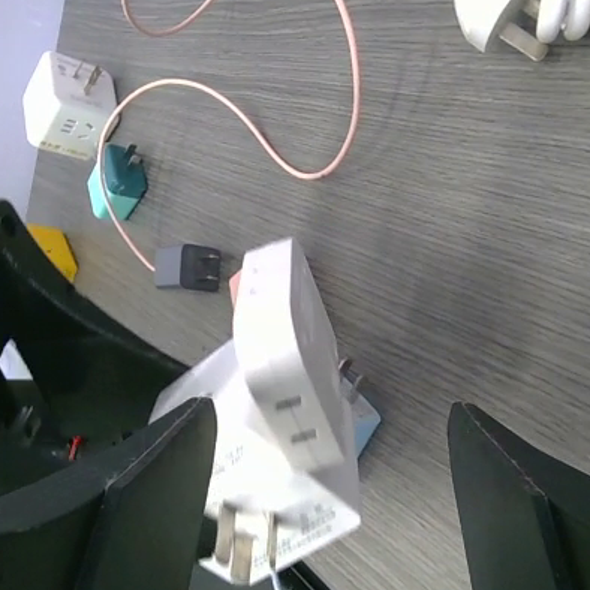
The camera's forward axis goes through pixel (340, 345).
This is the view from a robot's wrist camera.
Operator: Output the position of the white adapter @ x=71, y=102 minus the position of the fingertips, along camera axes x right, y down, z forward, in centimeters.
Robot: [-21.3, -21.2, 31.5]
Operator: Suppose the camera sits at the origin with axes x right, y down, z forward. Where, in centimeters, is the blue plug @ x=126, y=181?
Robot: [-16.1, -12.3, 43.9]
